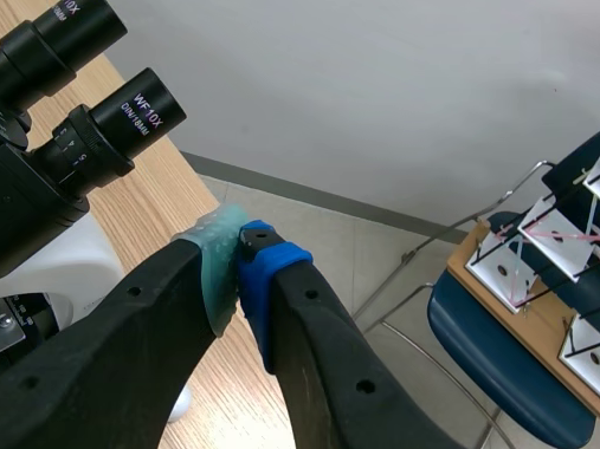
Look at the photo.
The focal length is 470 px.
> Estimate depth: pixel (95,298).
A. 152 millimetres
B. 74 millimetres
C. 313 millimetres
C.
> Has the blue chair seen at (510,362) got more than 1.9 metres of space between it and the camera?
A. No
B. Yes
A.
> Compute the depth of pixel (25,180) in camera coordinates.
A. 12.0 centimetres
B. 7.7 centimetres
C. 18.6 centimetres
C.
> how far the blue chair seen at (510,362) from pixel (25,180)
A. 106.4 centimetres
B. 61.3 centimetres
A.
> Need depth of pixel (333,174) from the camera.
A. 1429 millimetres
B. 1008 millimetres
A.
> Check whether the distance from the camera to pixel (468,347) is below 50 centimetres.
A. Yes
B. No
B.
